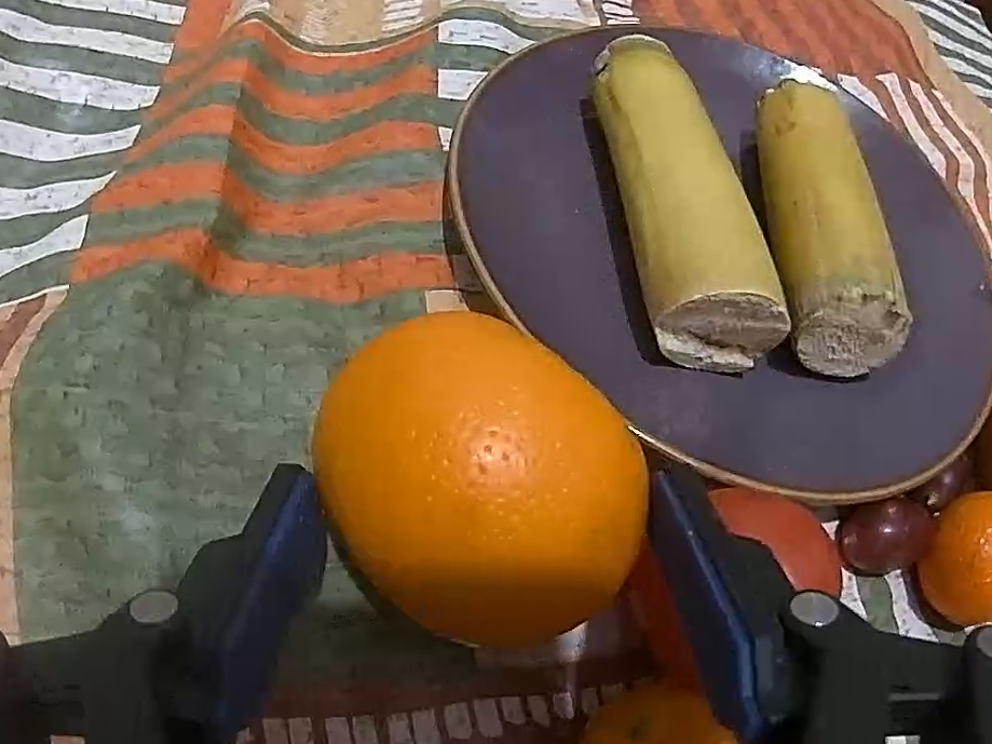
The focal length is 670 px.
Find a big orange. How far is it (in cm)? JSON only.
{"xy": [483, 486], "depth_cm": 9.3}
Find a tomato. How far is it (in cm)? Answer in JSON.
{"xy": [783, 525], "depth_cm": 11.9}
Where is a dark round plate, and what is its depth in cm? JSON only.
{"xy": [537, 207], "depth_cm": 18.1}
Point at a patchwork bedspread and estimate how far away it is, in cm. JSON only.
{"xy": [63, 232], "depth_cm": 16.3}
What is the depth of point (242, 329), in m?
0.158
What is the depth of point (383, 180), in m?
0.195
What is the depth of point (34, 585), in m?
0.109
